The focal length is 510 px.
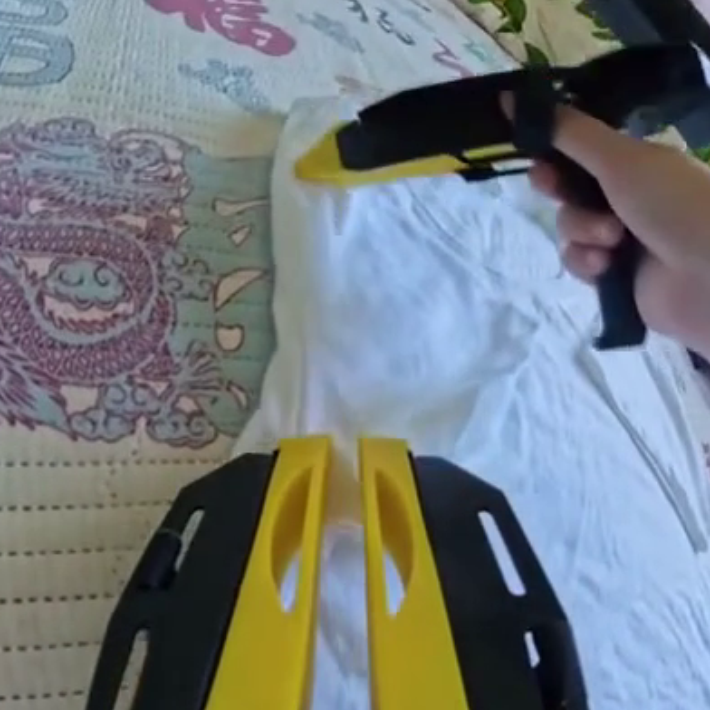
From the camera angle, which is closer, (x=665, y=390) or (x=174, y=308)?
(x=174, y=308)

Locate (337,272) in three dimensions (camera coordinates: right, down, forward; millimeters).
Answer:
(-11, -52, 318)

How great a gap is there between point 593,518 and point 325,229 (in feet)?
0.955

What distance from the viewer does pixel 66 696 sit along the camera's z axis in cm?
13.8

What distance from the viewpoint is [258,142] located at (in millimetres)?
361

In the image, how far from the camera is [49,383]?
0.195 meters

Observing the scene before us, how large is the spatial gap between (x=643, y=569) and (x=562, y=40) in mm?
1411

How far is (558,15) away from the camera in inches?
49.16

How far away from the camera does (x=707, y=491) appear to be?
0.539 meters

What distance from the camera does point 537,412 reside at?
1.233 feet

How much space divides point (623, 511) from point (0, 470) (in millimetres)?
441

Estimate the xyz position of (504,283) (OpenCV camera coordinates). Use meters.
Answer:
(0.132, -0.065, 0.442)

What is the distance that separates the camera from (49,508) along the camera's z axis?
0.171m

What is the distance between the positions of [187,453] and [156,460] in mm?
15

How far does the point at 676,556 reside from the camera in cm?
41.4

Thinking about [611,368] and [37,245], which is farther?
[611,368]

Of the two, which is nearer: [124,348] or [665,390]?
[124,348]

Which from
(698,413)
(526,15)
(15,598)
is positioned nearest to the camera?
(15,598)

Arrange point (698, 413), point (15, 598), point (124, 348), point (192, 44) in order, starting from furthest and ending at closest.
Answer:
point (698, 413), point (192, 44), point (124, 348), point (15, 598)

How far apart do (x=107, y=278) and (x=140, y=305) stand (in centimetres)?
2.2

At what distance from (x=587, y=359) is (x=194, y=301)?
0.377 m

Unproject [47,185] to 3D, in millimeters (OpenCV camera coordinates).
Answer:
(-165, -97, 242)

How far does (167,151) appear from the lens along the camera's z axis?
30.6cm
